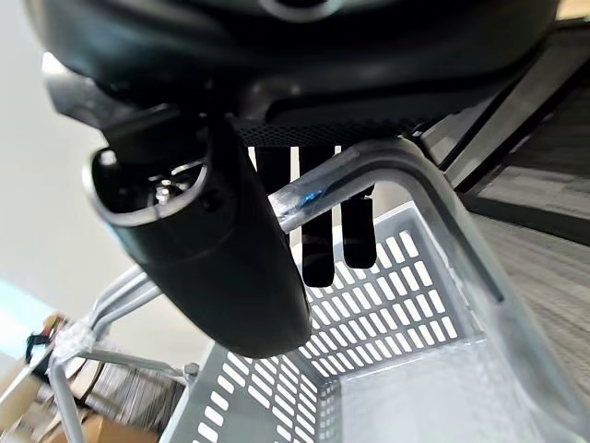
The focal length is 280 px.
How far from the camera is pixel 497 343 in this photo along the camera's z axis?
11.1cm

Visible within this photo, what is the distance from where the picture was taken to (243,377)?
0.946ft

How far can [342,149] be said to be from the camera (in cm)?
9.6

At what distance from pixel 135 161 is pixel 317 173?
0.175ft

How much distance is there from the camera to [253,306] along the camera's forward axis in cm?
6.9

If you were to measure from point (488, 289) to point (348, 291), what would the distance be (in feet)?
0.676

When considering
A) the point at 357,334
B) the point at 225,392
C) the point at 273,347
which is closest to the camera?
the point at 273,347

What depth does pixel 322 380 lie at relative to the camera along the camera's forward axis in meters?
0.408

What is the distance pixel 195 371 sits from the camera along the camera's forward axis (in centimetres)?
25.0

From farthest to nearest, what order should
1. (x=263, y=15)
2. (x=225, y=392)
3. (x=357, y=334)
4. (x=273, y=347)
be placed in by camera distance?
(x=357, y=334), (x=225, y=392), (x=273, y=347), (x=263, y=15)

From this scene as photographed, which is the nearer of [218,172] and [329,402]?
[218,172]

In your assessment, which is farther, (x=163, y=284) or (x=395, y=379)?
(x=395, y=379)

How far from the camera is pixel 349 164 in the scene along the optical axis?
8.8 cm

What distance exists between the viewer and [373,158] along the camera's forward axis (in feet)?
0.285

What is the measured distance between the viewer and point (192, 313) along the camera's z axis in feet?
0.222

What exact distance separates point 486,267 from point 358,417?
0.366 meters

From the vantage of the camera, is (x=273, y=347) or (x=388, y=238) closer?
(x=273, y=347)

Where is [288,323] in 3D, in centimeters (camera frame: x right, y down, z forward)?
(-0.2, 2.5, 7.6)

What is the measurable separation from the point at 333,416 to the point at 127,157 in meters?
0.454

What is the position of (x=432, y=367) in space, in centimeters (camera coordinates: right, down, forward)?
(18.1, 17.9, 36.5)

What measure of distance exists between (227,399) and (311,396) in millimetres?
185

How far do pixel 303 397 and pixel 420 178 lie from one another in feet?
1.277

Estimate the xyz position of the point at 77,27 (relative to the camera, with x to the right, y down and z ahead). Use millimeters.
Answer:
(-32, -30, 41)
